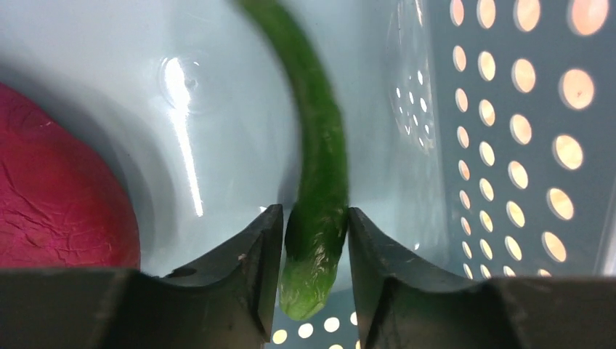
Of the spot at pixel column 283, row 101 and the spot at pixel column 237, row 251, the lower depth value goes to the spot at pixel column 237, row 251.
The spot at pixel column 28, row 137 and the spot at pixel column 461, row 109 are 154 mm apart.
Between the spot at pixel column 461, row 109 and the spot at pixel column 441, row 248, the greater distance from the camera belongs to the spot at pixel column 441, row 248.
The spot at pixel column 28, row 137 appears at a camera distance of 107 mm.
